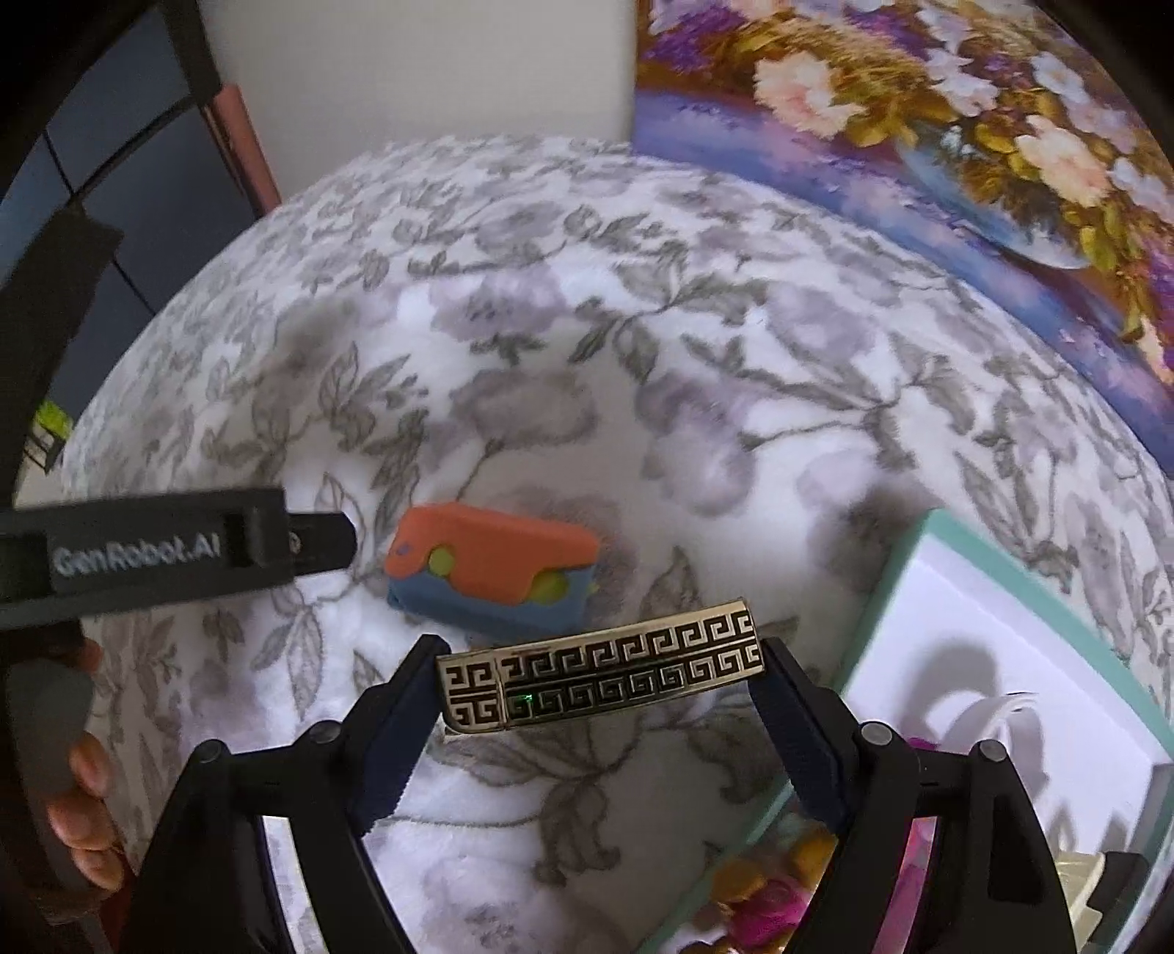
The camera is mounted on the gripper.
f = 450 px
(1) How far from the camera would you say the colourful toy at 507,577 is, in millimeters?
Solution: 136 millimeters or so.
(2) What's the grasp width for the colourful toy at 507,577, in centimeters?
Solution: Approximately 3.9 centimeters.
